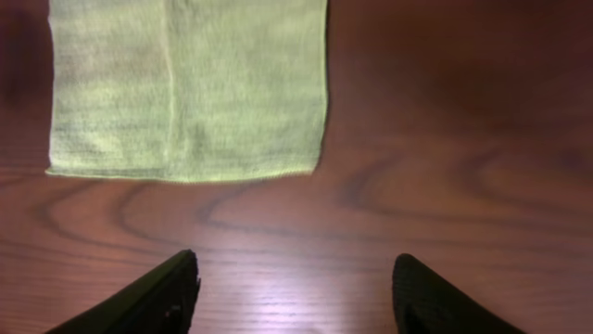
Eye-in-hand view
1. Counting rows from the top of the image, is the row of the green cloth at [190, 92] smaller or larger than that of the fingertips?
smaller
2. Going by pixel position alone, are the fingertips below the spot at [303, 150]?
yes
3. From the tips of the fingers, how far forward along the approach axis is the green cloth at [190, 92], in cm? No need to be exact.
21 cm
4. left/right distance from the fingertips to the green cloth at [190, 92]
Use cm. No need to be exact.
left by 10 cm
